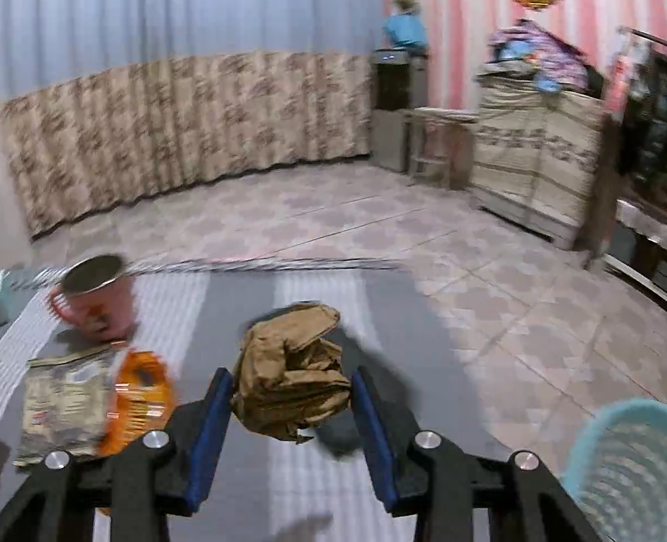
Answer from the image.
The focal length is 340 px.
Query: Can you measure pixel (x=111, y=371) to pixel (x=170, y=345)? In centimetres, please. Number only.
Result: 6.4
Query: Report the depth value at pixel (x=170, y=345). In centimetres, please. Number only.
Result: 29.7
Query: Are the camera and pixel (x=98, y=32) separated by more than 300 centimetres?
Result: No.
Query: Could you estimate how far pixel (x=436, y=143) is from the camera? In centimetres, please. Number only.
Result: 240.1
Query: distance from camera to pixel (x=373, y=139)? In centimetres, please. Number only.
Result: 278.3
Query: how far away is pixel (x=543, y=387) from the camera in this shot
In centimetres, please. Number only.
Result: 84.8
